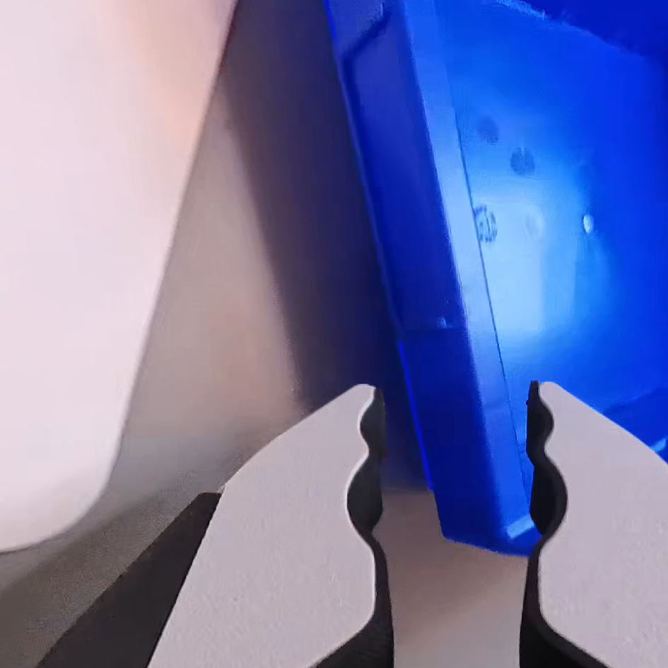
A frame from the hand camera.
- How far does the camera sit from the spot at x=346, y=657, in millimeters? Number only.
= 64
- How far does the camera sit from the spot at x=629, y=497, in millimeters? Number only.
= 81
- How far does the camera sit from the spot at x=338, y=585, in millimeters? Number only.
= 74
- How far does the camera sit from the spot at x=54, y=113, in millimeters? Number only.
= 158
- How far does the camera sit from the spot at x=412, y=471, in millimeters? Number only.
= 193
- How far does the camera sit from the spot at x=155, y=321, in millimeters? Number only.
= 160
